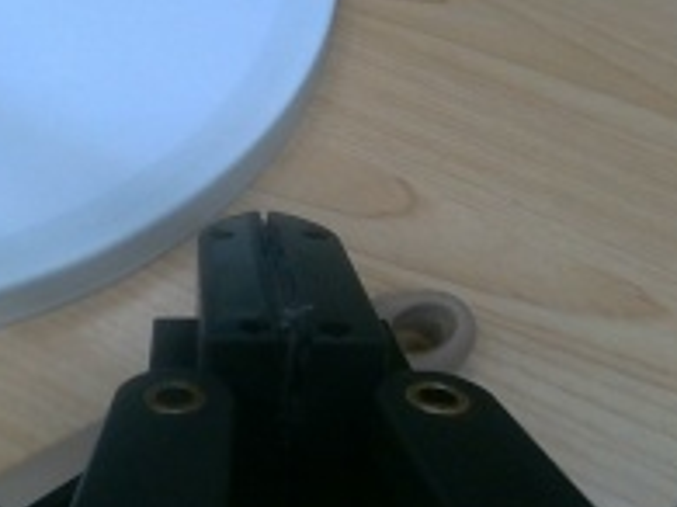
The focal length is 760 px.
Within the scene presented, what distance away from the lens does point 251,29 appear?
0.555ft

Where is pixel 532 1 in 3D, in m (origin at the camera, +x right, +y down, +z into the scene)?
(0.048, -0.064, 0.204)

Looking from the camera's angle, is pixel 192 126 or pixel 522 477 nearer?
pixel 522 477

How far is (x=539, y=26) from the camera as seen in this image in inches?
7.86

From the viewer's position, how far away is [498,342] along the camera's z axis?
15.2cm

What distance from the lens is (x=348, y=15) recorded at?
0.629 feet

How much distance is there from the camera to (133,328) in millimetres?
139

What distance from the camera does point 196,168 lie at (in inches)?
5.81

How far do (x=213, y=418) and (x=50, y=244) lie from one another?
0.258ft

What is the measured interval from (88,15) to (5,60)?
2.3 centimetres

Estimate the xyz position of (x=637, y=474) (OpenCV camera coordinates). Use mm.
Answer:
(51, 38, 144)

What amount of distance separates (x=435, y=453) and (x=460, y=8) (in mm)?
154

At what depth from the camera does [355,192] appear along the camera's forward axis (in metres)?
0.17

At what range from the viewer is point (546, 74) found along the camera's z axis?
0.626 ft

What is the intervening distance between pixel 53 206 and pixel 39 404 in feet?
0.12

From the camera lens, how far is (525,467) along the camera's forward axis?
0.07m

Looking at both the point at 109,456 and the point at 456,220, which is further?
the point at 456,220

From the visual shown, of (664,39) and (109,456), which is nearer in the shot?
(109,456)

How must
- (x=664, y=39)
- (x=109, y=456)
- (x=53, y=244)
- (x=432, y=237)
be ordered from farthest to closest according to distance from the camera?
1. (x=664, y=39)
2. (x=432, y=237)
3. (x=53, y=244)
4. (x=109, y=456)

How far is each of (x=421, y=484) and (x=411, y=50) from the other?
142 mm

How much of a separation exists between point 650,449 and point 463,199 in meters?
0.06

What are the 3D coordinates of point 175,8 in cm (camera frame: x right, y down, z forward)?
(-3.8, -5.7, 17.0)

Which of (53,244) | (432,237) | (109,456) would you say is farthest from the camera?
(432,237)
